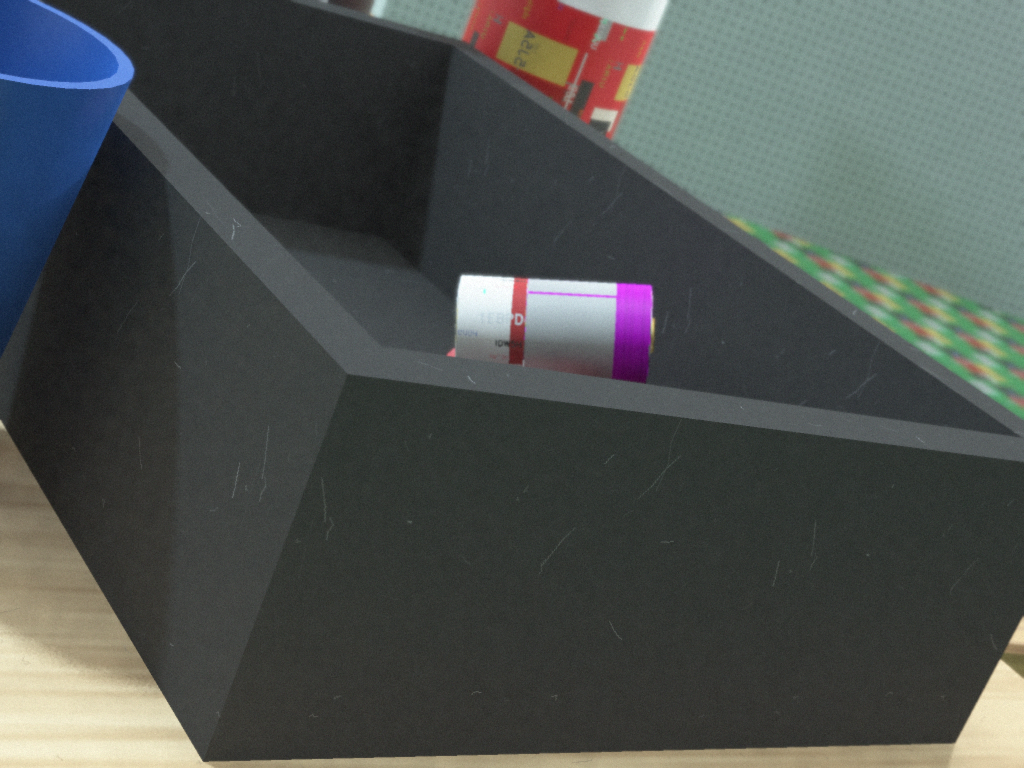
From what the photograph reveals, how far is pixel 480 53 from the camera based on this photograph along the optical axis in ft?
1.990

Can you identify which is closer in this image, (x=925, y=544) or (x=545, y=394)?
(x=545, y=394)

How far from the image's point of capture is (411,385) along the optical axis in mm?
286

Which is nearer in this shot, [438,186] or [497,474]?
[497,474]

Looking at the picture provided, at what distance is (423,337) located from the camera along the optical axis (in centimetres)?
54.1

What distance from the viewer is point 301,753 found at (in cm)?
31.3

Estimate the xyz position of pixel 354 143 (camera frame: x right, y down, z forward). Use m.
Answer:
(-0.053, -0.081, 0.600)

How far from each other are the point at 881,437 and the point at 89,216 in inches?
6.60

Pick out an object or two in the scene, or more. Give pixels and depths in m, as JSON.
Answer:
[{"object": "battery", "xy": [557, 325], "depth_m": 0.452}]

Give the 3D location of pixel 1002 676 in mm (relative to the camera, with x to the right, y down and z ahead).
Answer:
(131, 78, 473)

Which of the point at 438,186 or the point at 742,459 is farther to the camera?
the point at 438,186

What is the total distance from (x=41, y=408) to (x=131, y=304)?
4.4 cm

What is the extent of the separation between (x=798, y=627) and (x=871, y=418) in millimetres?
46

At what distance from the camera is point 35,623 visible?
0.322 metres

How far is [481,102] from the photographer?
1.916 feet

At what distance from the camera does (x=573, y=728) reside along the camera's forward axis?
1.141ft

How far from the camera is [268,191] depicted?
592 millimetres

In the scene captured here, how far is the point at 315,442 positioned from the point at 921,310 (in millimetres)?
3800
